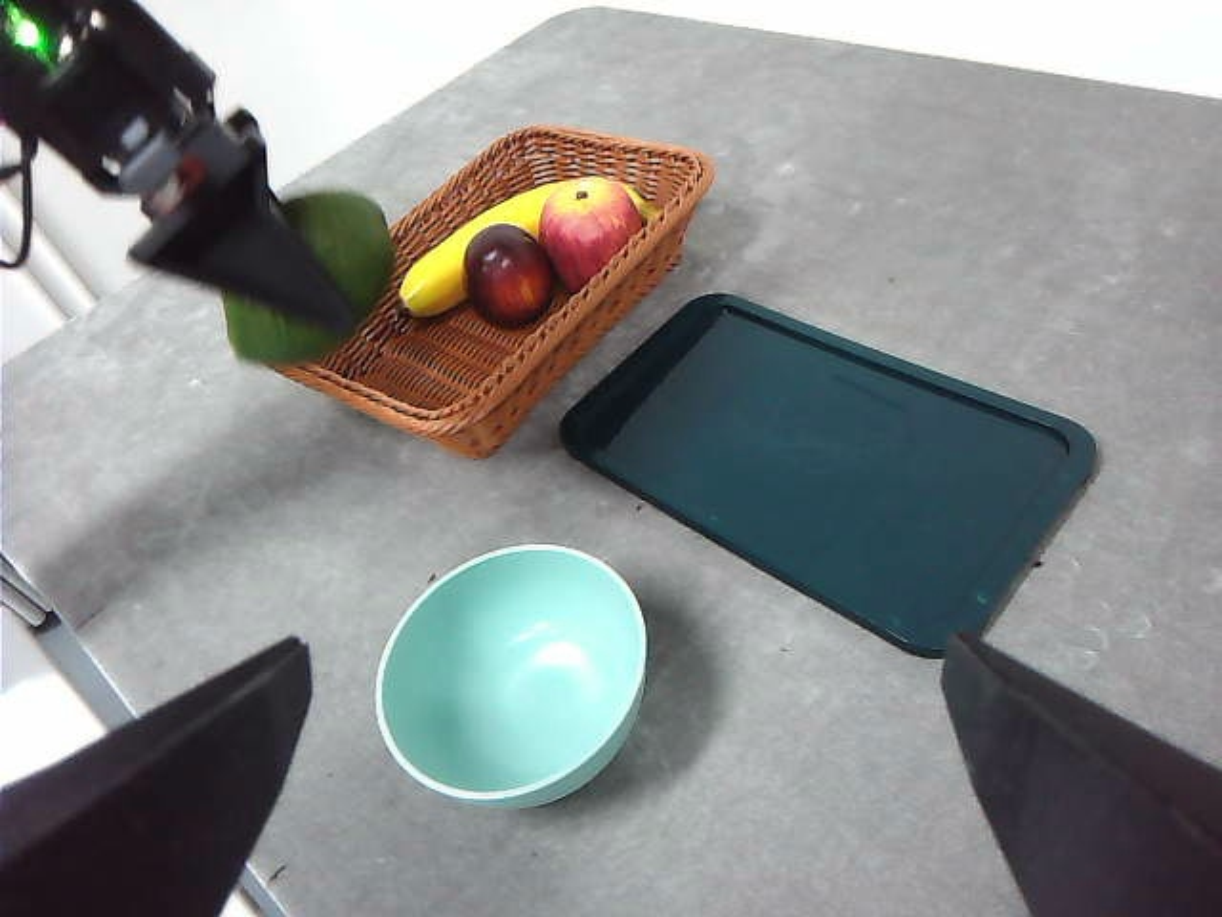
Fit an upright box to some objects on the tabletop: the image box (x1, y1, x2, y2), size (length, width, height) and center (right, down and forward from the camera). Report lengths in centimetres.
mint green bowl: [376, 544, 645, 808]; [12.2, 11.5, 5.9]; [-4.0, 10.5, 39.3] cm

